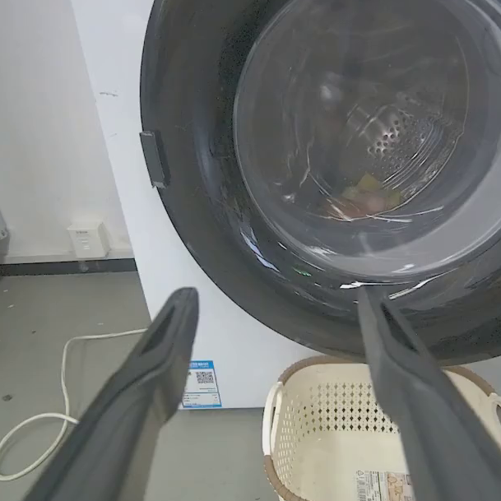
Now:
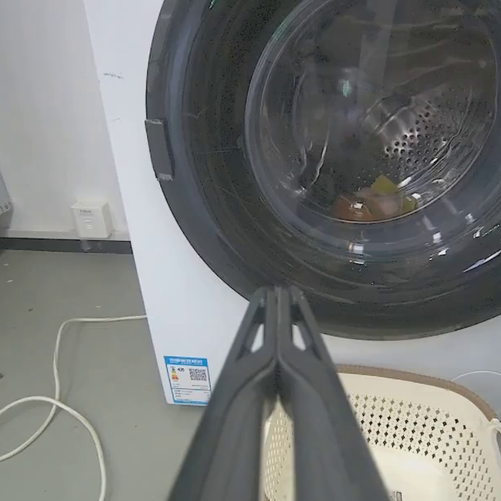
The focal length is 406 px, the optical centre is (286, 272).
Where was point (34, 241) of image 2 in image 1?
[32, 266]
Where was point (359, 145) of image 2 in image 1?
[343, 147]
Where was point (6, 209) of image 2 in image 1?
[3, 236]
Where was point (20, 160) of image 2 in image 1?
[14, 186]
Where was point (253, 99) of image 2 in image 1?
[241, 108]
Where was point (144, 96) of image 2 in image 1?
[139, 113]
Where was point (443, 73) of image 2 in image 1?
[415, 73]
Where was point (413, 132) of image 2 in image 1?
[393, 131]
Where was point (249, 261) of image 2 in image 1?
[248, 262]
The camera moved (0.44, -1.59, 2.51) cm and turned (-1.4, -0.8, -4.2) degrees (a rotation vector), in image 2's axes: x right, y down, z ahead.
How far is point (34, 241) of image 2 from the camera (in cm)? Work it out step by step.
Same point in image 1: (32, 266)
Lens distortion: small
With the camera's turn undone = (32, 266) rotated by (1.4, 0.8, 4.2) degrees = (41, 238)
Disparity in x = 41 - 34 = 7 px, too small to triangulate
Estimated depth: about 121.4 cm
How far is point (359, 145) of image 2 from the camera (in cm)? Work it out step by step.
Same point in image 1: (343, 147)
Lens distortion: small
With the camera's turn undone = (343, 147) rotated by (1.4, 0.8, 4.2) degrees = (359, 141)
Disparity in y = 141 - 145 = -4 px, too small to triangulate
Estimated depth: about 47.2 cm
